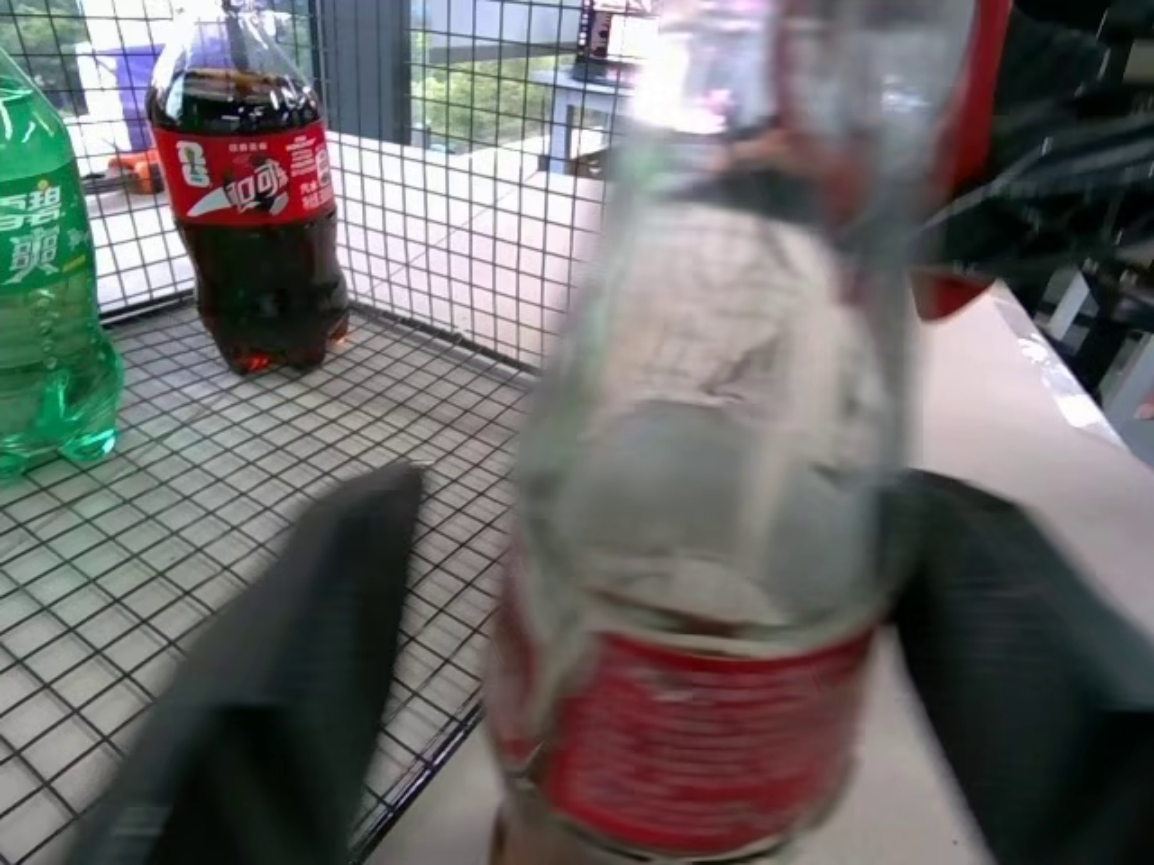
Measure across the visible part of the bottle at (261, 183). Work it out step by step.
Actual size ≈ 5.7 cm
Edge pixels: (171, 206), (328, 167)
Apparent size = √((328 − 171)² + (206 − 167)²) = 162 px
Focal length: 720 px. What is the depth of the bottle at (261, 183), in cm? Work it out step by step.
Depth = focal length × actual size ÷ apparent size = 720 × 5.7 ÷ 162 = 25.3 cm
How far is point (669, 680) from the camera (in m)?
0.076
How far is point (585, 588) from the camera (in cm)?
7.8
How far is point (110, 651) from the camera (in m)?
0.182
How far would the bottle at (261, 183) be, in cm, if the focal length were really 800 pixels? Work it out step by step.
Depth = focal length × actual size ÷ apparent size = 800 × 5.7 ÷ 162 = 28.1 cm
